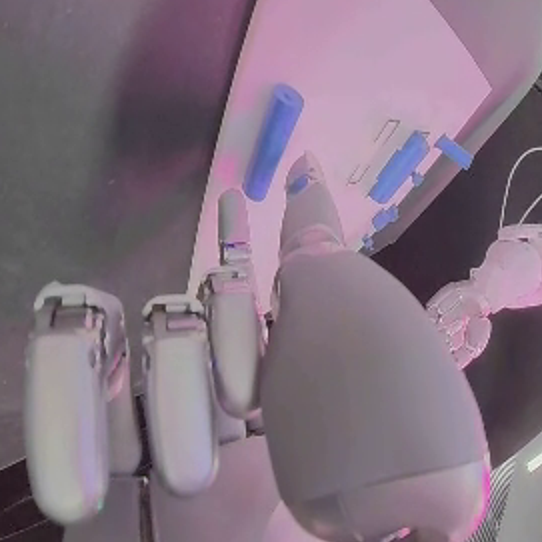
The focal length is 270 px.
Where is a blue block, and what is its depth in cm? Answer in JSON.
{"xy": [403, 163], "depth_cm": 20.3}
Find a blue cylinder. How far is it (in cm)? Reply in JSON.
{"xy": [273, 141], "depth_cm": 11.4}
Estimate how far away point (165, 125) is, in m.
0.091
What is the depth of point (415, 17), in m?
0.115
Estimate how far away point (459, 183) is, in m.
0.715
